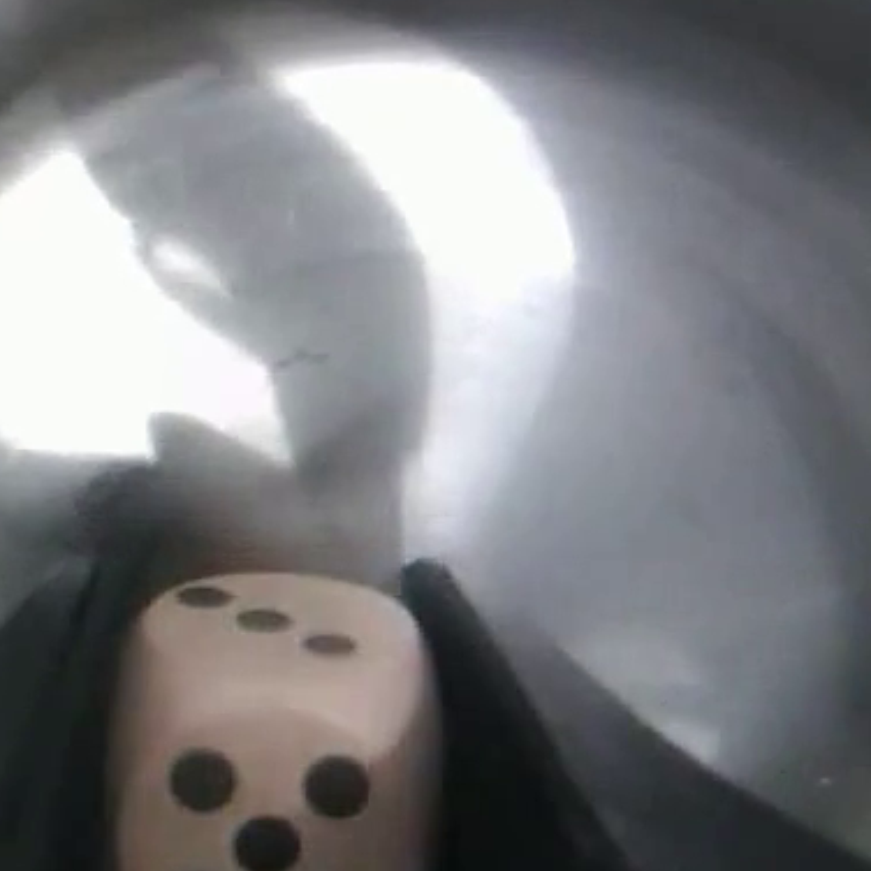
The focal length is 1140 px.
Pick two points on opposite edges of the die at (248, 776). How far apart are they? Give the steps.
True size: about 2.2 cm
Edge pixels: (109, 768), (439, 788)
Size in pixels = sqrt((439 - 109)^2 + (788 - 768)^2) = 331 px
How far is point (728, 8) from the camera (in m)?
0.100
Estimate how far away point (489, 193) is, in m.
0.117
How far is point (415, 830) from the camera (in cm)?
6.8
